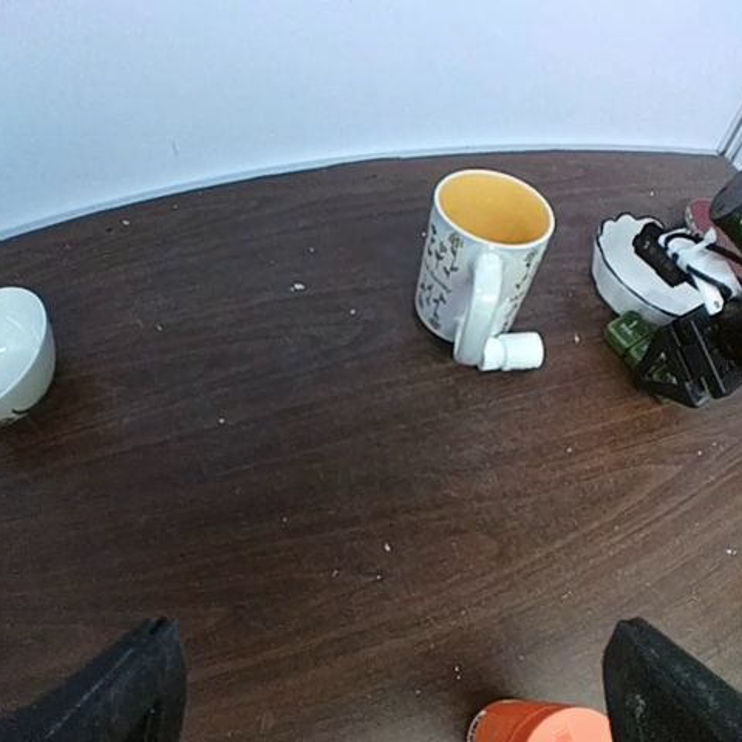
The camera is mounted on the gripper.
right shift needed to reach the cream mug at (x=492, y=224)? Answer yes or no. Yes.
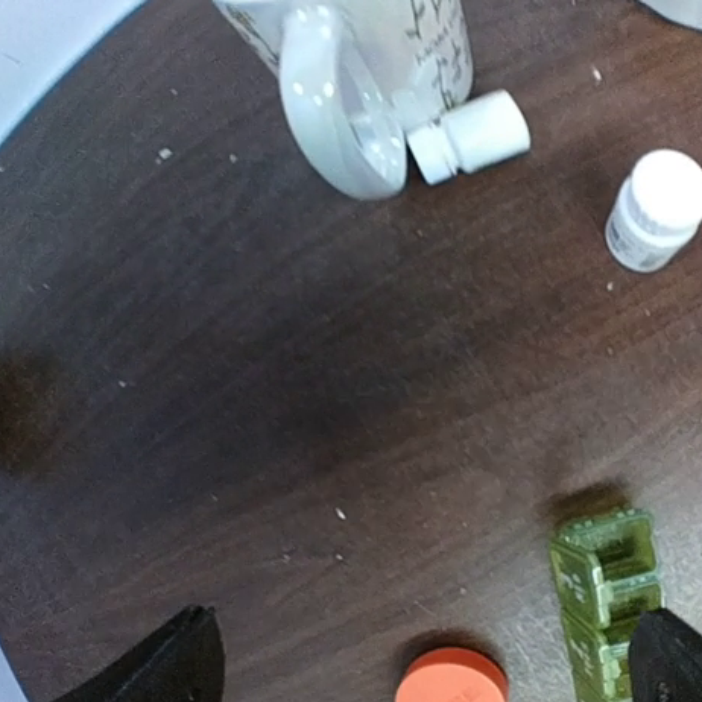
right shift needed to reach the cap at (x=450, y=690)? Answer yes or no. Yes.
